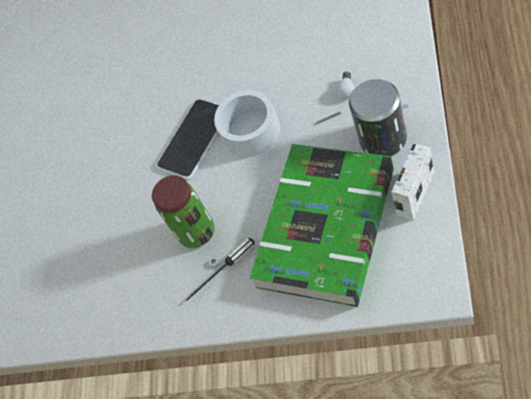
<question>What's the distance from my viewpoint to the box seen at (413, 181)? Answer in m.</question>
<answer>1.29m</answer>
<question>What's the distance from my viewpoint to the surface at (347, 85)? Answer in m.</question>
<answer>1.45m</answer>
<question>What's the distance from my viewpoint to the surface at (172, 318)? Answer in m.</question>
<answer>1.36m</answer>
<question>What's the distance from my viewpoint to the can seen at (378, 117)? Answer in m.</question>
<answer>1.31m</answer>
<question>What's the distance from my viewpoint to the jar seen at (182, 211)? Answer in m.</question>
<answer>1.32m</answer>
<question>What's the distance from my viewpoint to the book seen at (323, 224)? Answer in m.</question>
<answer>1.34m</answer>
